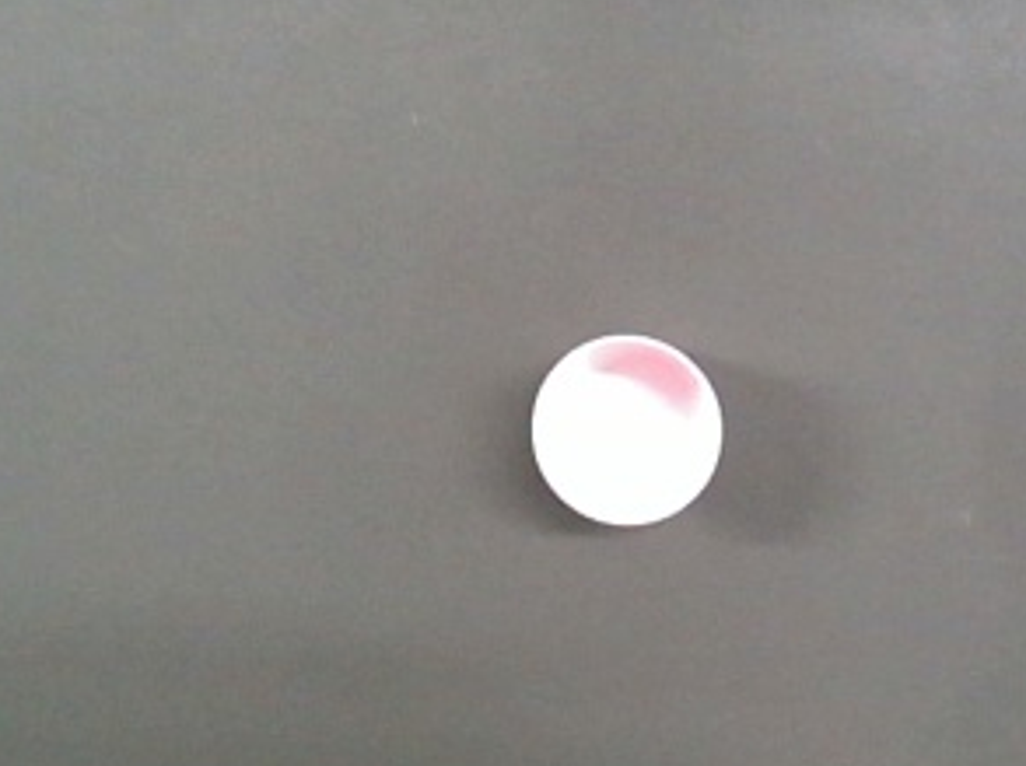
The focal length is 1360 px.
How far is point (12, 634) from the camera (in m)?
0.651
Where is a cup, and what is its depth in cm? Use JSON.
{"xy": [628, 431], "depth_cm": 62.3}
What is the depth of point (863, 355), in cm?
62.4
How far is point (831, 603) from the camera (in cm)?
63.9
